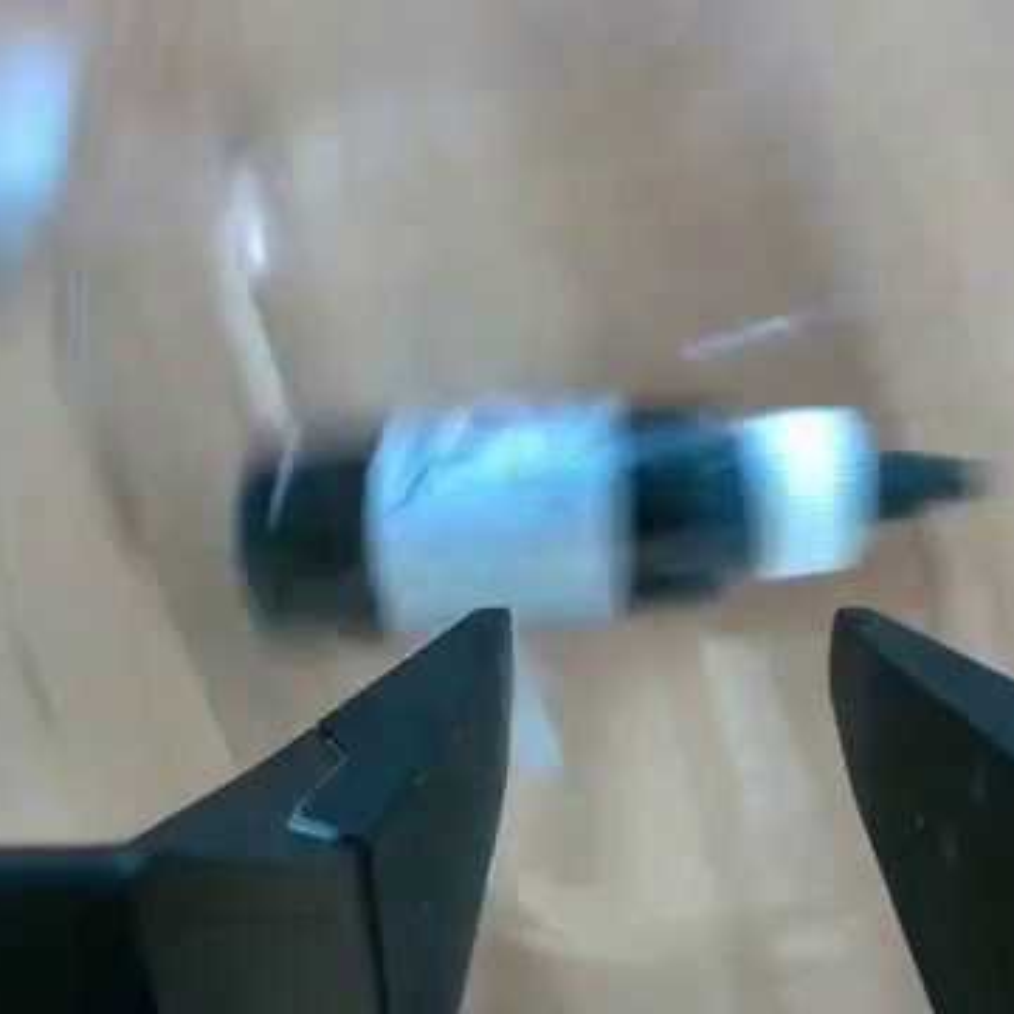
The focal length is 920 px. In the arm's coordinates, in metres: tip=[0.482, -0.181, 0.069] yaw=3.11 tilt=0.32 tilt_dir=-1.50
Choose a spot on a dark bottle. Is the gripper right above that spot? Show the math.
Dark bottle: at (581, 511)
Going straight down, the gripper lands at: (677, 606)
Error right in the picture ≈ -0.015 m
Error up in the picture ≈ 0.016 m
Picture right, in the arm's axes = (cos(yaw), sin(yaw)) = (cos(3.11), sin(3.11)) = (-1.000, 0.032)
Picture up, in the arm's axes = (-sin(yaw), cos(yaw)) = (-0.032, -1.000)
Move = error right * picture right + error up * picture up = -0.015 * (-1.000, 0.032) + 0.016 * (-0.032, -1.000) = (0.014, -0.016) m
Target = tip + move = (0.482, -0.181) + (0.014, -0.016) = (0.496, -0.197) m
Length of the move = sqrt(0.014^2 + (-0.016)^2) = 0.021 m
Lined up (within 0.02 m)? 0.021 >= 0.02, so no
